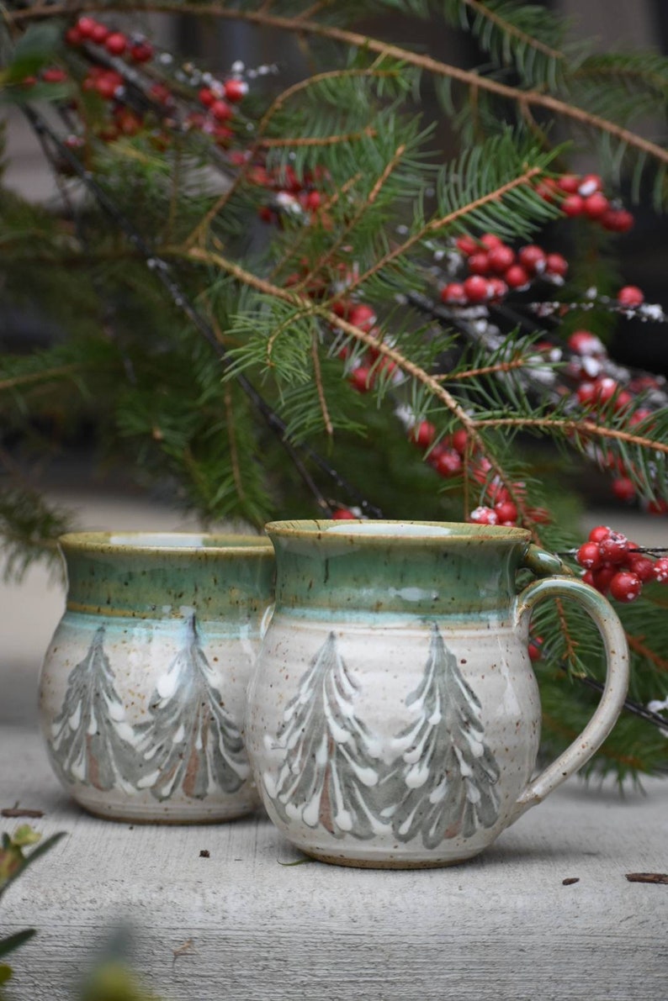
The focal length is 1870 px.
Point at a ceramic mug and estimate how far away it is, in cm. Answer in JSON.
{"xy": [409, 689], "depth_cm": 55.8}
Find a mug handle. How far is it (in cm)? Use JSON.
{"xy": [612, 674], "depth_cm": 57.4}
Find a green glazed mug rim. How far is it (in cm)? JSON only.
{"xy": [394, 533], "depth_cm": 58.2}
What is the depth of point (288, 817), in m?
0.570
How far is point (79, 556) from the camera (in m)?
0.629
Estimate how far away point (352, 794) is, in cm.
55.9
